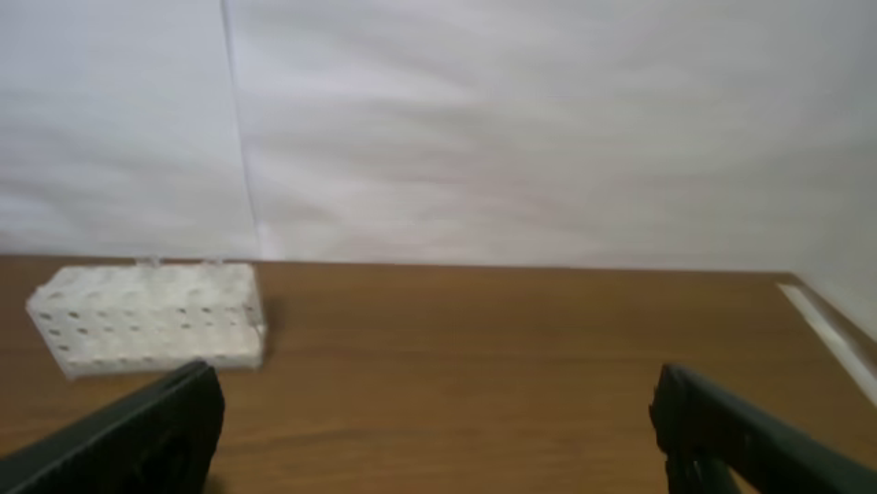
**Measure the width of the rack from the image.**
10.9 cm

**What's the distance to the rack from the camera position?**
41.4 cm

